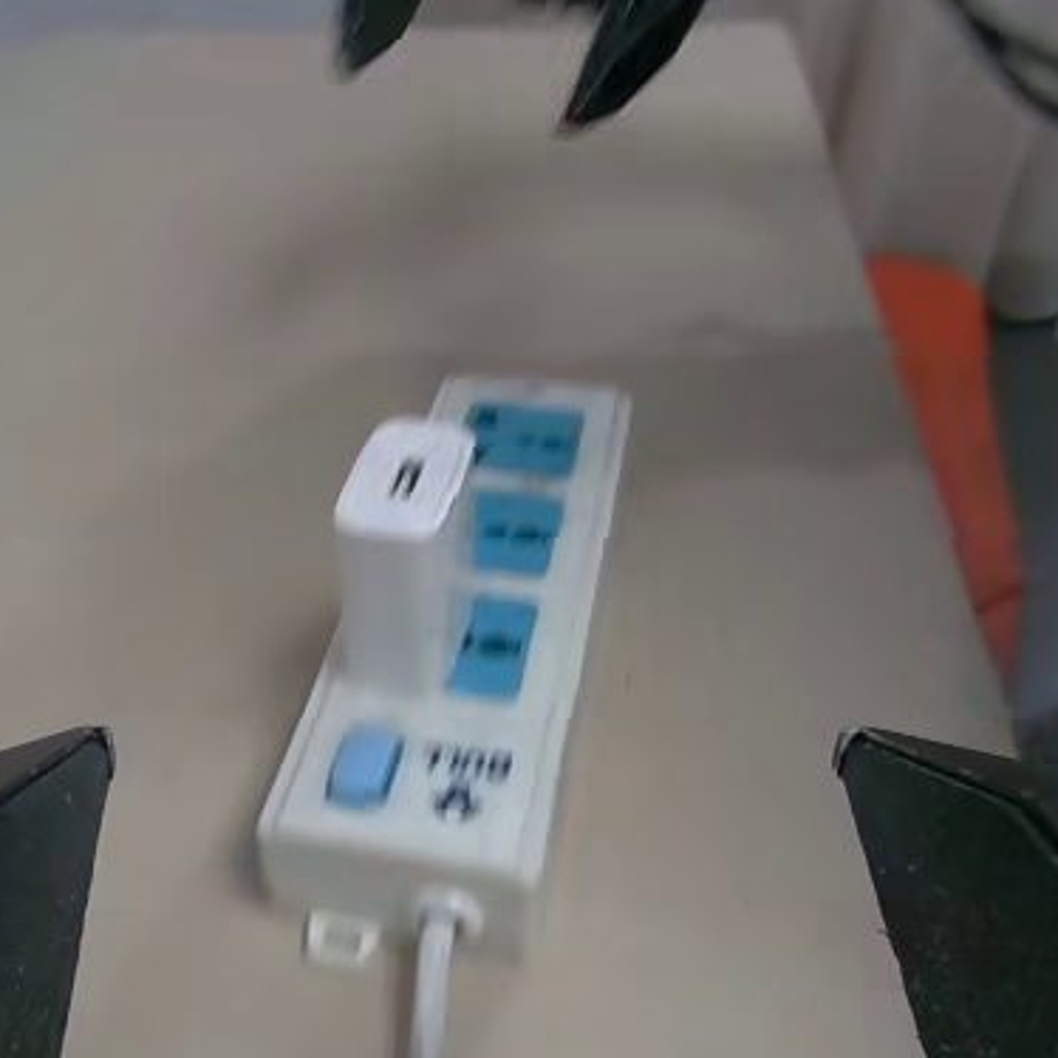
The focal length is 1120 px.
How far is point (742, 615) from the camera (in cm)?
26.5
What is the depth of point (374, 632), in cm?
20.4
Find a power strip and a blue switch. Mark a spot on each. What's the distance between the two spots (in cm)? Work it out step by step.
Power strip: at (417, 779), depth ≈ 20.8 cm
Blue switch: at (360, 773), depth ≈ 20.4 cm
Offset across the image ≈ 1.1 cm
Depth offset = 20.8 − 20.4 = 0.4 cm
Straight-line distance = √(offset across the image² + depth offset²) = √(1.1² + 0.4²) = 1.2 cm
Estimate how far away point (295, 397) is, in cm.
33.2
